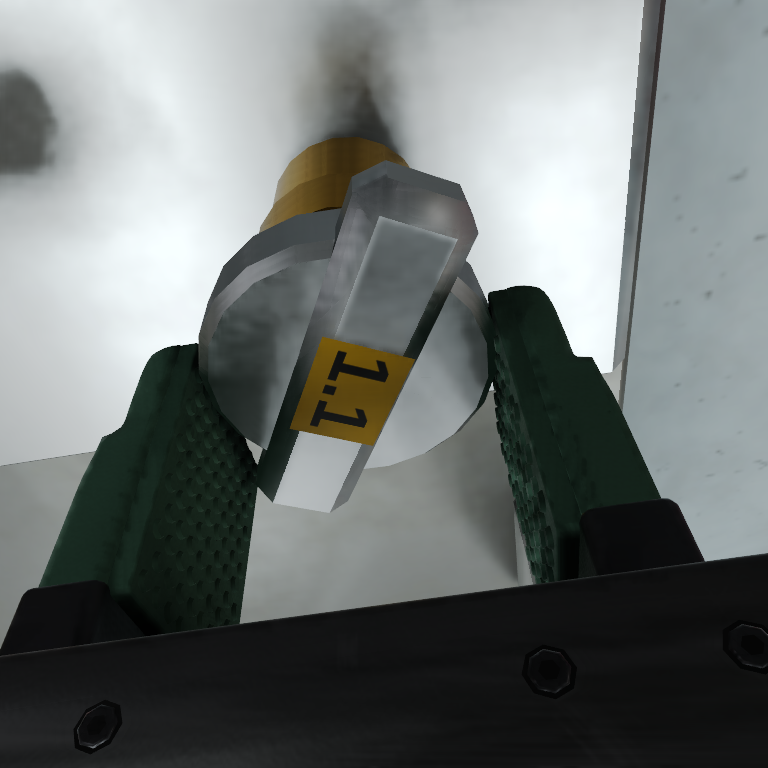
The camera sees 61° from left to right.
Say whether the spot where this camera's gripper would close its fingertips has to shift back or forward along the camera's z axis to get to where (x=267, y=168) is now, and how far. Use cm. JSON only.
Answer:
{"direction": "forward", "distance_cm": 3.4}

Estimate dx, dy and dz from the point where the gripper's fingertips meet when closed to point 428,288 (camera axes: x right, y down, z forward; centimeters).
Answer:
(1.1, -1.6, -3.2)

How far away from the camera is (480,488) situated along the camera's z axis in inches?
13.10

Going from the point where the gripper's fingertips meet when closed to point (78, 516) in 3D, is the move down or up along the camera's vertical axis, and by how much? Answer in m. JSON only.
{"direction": "down", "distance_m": 0.018}

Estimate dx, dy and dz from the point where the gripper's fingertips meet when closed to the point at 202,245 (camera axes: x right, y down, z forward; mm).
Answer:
(-45, -39, 48)

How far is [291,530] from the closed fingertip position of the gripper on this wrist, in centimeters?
23.6

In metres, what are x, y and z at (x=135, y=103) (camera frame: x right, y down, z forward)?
(-0.059, -0.066, 0.153)

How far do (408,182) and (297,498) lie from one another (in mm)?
68

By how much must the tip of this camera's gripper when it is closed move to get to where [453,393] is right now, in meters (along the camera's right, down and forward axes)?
(0.017, 0.000, -0.012)

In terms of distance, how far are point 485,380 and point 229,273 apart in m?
0.049

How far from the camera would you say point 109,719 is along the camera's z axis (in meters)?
0.062

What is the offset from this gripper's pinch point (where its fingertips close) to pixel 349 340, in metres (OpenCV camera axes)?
(-0.001, -0.008, -0.026)

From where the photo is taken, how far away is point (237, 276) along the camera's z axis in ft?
0.339

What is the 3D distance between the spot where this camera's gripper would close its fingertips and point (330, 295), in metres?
0.033

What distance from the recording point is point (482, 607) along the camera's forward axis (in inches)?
2.53

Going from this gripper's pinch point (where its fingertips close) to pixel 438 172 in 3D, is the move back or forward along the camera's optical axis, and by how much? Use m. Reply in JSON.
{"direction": "forward", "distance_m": 0.037}

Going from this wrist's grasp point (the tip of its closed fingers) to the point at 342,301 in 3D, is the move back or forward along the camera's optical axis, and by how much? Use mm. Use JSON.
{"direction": "back", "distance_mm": 30}

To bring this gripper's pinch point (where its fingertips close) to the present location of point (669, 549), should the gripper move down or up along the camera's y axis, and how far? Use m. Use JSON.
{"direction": "down", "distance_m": 0.017}

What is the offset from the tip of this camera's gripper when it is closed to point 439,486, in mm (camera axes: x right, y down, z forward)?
(33, 51, 199)

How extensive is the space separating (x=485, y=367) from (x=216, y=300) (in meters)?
0.048
